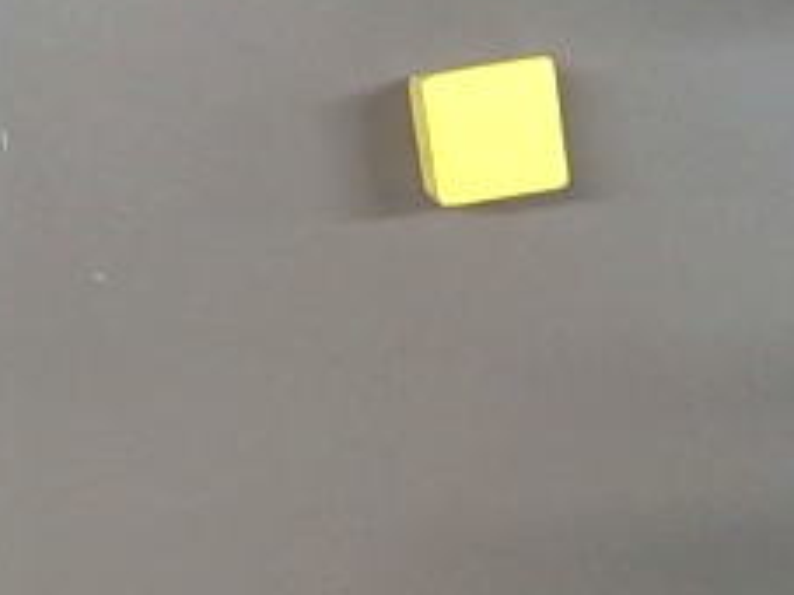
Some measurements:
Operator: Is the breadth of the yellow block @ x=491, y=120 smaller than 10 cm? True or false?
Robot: true
